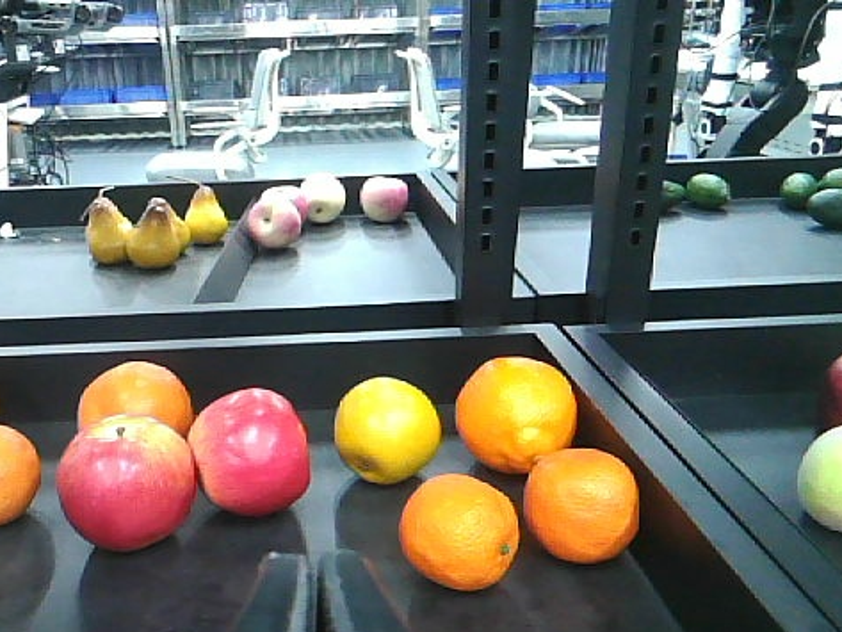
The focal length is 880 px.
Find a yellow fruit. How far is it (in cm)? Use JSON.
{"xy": [388, 428], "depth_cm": 66.7}
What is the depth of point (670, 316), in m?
0.898
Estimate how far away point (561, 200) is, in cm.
150.9
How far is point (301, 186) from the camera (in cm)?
144.7
